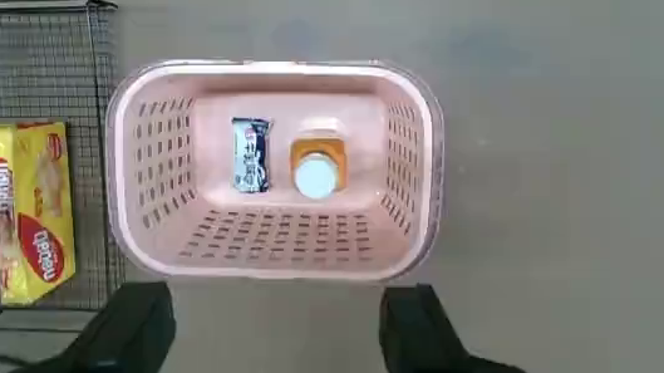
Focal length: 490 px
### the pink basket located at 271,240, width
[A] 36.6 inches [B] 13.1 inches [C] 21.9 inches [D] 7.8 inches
[D]

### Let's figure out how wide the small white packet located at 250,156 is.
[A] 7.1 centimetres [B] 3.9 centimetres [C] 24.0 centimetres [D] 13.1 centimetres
[B]

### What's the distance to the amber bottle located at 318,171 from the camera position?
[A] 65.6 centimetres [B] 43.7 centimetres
[B]

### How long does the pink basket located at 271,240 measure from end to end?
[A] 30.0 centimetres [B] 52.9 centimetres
[A]

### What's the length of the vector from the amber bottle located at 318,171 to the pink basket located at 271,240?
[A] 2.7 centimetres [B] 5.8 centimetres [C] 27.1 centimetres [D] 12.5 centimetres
[D]

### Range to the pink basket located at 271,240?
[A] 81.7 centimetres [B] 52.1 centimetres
[B]

